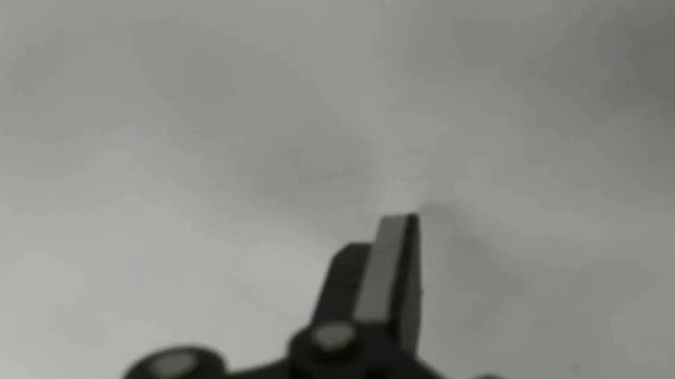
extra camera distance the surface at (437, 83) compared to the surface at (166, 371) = 0.048 metres.
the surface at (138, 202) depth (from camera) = 0.172 metres.
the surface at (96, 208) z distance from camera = 0.173 metres.
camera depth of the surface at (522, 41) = 0.156 metres.
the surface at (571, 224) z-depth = 0.166 metres.
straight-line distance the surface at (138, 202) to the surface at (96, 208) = 0.008 metres.
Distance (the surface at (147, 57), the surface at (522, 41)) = 0.066 metres.
